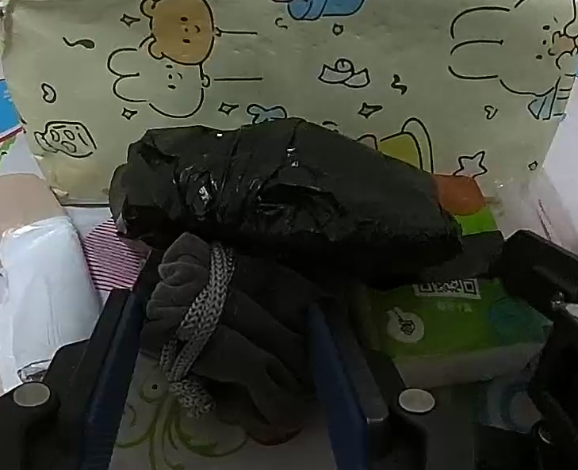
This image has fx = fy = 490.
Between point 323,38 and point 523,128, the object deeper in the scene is point 523,128.
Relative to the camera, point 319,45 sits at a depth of 13.1 cm.
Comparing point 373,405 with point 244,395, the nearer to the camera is point 373,405.
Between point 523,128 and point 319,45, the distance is 8.3 cm.
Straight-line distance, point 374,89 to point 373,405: 9.9 cm.
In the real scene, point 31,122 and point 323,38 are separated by 9.9 cm, point to point.
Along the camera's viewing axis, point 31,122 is 14.3 cm out.
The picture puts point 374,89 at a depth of 14.4 cm.
